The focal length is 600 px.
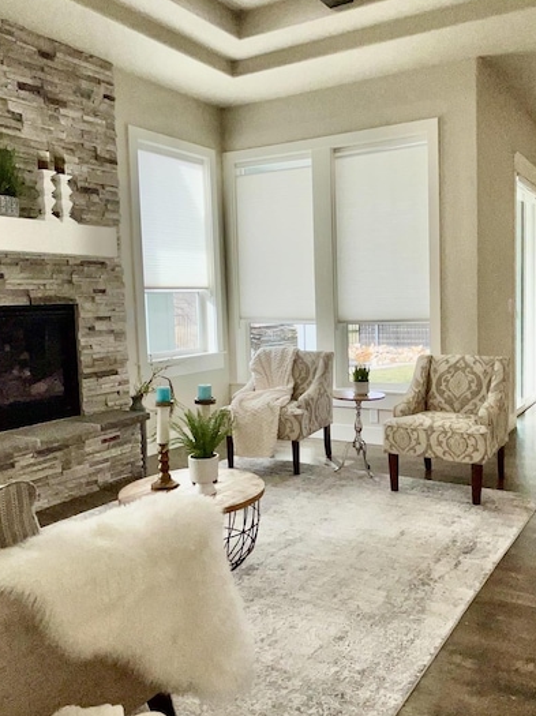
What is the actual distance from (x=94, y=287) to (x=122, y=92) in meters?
1.57

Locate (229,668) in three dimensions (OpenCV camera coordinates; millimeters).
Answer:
(-97, 836, 1651)

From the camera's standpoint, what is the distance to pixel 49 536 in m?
1.45

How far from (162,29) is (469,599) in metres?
4.10

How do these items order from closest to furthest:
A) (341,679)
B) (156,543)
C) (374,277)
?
(156,543), (341,679), (374,277)

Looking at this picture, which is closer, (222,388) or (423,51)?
(423,51)

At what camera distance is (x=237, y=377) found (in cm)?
610

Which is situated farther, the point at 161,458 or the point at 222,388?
the point at 222,388

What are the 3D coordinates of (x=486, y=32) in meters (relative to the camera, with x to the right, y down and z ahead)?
(1.50, -2.23, 3.99)

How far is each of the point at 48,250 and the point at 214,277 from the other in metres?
2.03

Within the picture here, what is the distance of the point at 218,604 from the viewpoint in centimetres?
163

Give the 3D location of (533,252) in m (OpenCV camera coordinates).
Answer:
(3.10, -1.23, 6.75)

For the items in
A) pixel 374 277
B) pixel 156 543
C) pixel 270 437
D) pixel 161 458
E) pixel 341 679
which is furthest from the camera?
pixel 374 277

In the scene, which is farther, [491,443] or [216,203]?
[216,203]

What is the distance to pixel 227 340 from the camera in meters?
6.07

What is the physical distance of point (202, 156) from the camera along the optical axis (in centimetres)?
570

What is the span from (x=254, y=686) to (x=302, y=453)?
2960mm

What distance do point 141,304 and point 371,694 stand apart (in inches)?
147

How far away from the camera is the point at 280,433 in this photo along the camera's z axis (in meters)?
4.37

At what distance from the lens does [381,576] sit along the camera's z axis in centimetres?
274

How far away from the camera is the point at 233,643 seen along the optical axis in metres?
1.66

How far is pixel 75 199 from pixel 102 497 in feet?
6.96

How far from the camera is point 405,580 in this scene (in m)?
2.69
